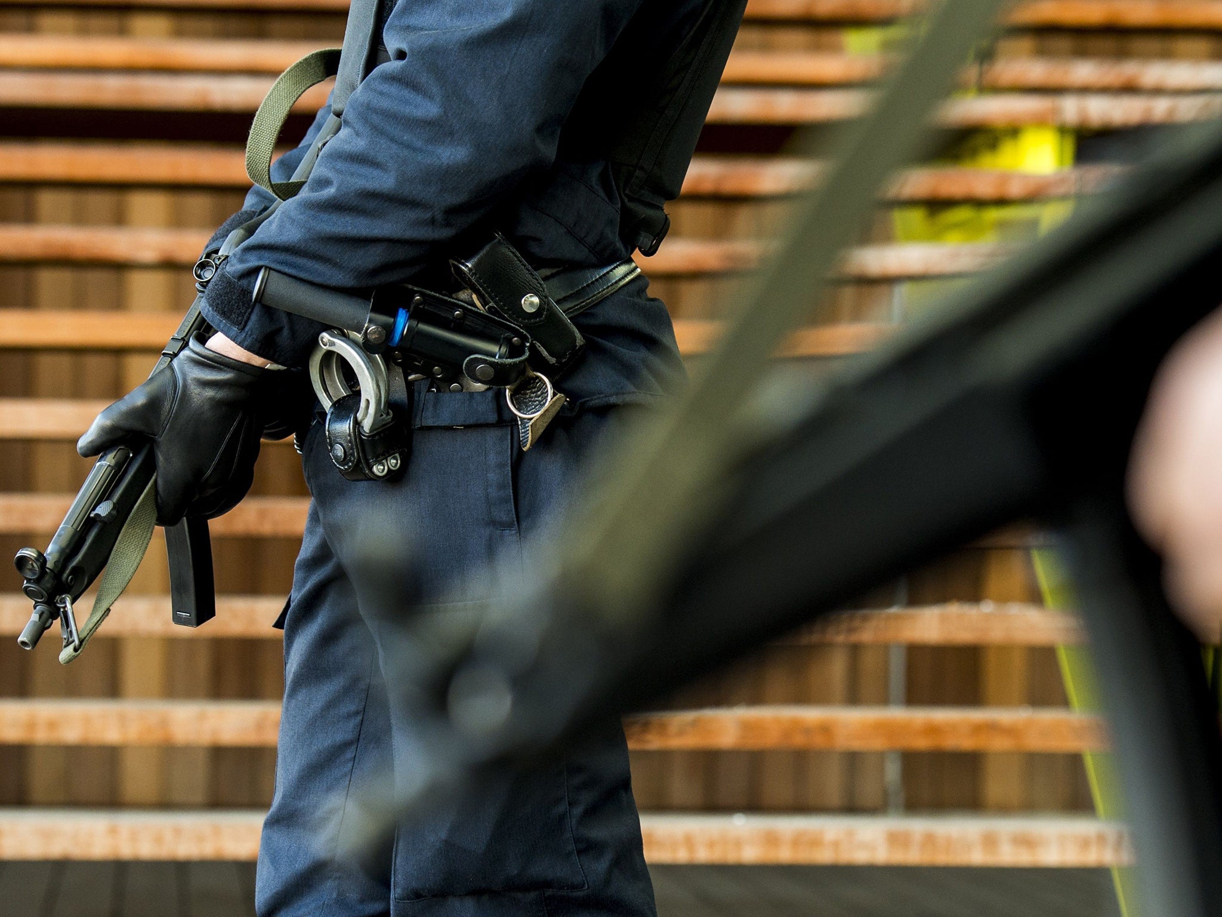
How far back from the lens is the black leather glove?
5.3 feet.
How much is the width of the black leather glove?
0.4 feet.
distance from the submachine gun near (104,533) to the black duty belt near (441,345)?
1.2 feet.
